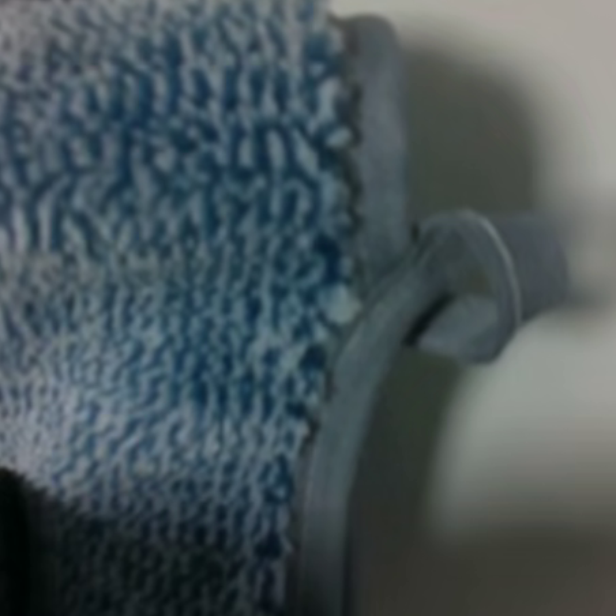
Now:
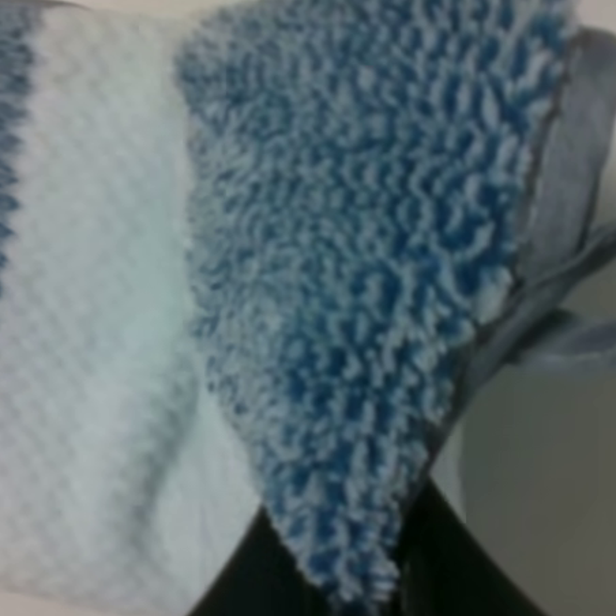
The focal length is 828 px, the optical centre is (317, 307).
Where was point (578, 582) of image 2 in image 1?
out of view
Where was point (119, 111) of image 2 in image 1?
out of view
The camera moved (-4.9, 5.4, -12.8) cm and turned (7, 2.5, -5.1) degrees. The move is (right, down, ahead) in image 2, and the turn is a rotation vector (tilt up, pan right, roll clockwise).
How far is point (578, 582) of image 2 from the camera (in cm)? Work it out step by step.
Match in image 1: out of view, so can't triangulate
Depth by eye ~ 26.5 cm
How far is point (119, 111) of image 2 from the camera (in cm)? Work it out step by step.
Match in image 1: out of view, so can't triangulate
Depth by eye ~ 20.2 cm
